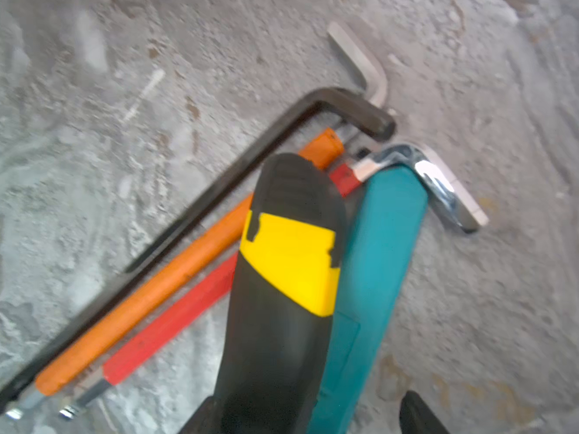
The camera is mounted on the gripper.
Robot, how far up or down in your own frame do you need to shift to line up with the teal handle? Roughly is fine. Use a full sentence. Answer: Seen from the wrist camera, the teal handle sits off the gripper axis vertically, at 2in up.
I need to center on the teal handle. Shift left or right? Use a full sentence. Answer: Compared with the jaws, the teal handle is off to the right.
